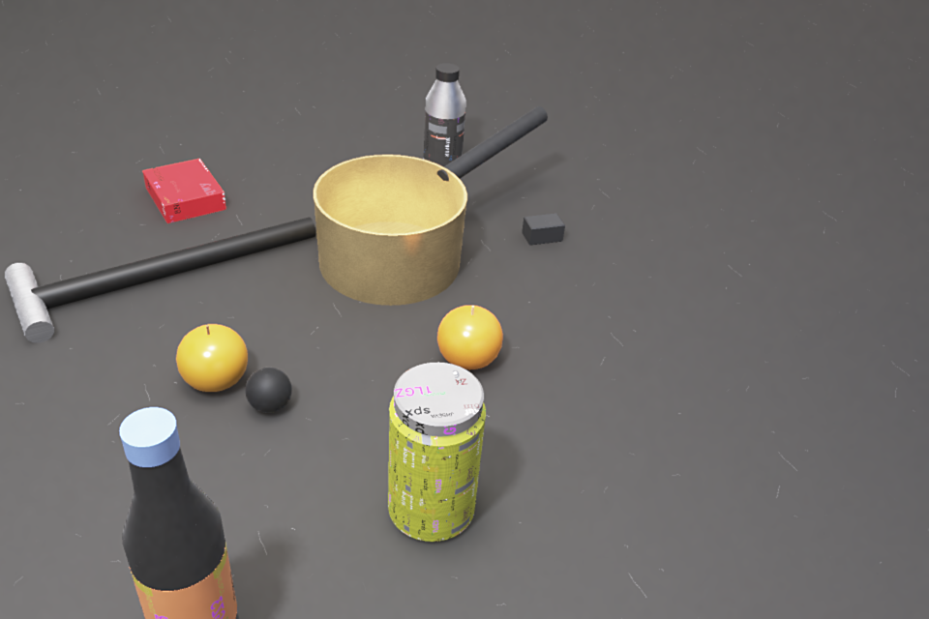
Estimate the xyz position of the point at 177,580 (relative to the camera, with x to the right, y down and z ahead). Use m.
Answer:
(-0.176, 0.167, 0.527)

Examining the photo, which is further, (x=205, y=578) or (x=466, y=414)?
(x=466, y=414)

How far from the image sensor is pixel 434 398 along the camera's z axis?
0.640 meters

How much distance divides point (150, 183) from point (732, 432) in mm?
742

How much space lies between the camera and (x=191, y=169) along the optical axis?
43.01 inches

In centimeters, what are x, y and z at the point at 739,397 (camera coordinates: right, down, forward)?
(28.0, 8.9, 87.0)

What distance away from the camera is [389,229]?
105.6 centimetres

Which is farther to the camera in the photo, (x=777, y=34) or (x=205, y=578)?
(x=777, y=34)

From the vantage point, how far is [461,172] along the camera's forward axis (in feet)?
3.305

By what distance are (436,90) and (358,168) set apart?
0.578 ft

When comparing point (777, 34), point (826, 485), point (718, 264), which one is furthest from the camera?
point (777, 34)

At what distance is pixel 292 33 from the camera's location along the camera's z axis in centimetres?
152.8

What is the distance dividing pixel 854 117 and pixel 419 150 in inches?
28.96

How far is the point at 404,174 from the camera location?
40.52 inches

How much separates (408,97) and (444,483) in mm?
847

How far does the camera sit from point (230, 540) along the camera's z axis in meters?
0.698

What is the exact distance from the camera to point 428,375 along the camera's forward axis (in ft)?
2.161
